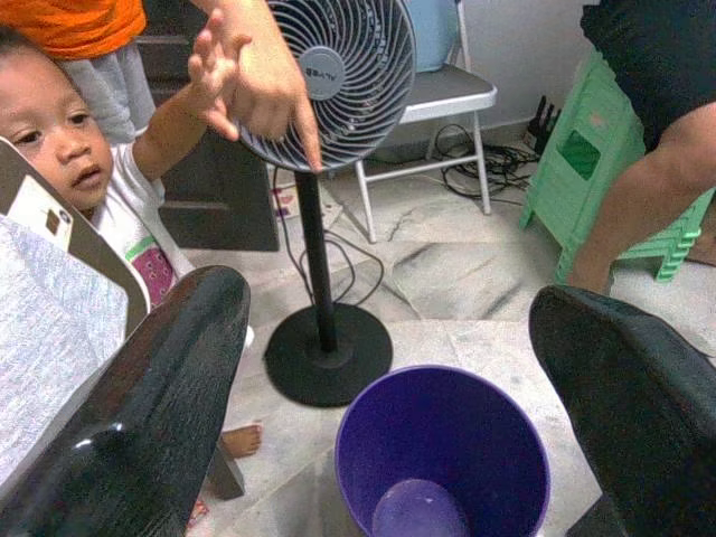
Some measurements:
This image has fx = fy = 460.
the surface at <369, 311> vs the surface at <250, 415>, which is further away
surface at <369, 311>
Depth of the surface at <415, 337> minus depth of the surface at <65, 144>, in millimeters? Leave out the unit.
699
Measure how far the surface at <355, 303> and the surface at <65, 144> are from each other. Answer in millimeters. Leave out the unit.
842
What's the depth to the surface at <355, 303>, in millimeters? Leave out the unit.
1184
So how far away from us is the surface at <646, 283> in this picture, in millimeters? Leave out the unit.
1215
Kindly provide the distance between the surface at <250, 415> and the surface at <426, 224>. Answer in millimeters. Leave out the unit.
777
